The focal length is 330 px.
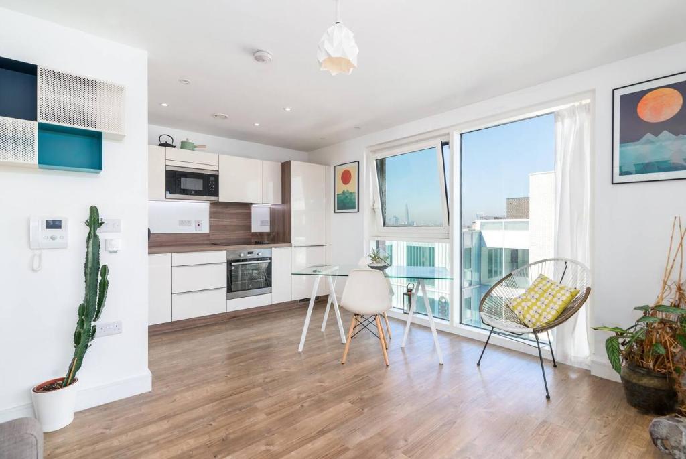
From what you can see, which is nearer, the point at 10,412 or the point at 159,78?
the point at 10,412

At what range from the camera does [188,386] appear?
2.53 meters

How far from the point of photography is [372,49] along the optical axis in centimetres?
244

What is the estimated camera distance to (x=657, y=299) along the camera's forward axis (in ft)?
7.54

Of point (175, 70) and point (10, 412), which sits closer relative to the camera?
point (10, 412)

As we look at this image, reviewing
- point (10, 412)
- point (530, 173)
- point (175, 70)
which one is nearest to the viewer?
point (10, 412)

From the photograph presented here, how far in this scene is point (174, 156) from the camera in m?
4.13

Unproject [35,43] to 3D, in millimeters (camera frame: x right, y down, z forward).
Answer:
(-1946, -1173, 2070)

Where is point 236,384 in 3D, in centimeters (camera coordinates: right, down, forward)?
(-83, 121, 257)

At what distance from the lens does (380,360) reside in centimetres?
302

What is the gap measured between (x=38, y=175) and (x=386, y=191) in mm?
3698

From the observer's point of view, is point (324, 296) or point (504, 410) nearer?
point (504, 410)

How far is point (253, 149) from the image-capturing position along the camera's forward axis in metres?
5.28

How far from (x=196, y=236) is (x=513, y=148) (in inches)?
165

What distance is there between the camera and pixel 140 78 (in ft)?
7.99

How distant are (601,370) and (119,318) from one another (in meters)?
3.76

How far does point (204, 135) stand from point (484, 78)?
3.74 metres

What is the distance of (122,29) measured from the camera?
2.19 metres

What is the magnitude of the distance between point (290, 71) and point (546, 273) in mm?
2969

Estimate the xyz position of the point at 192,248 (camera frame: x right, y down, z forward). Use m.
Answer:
(-1.86, 0.23, 4.04)

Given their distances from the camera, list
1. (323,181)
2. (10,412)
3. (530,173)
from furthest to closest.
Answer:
1. (323,181)
2. (530,173)
3. (10,412)

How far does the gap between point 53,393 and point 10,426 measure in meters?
0.86

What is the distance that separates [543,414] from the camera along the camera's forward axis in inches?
84.7
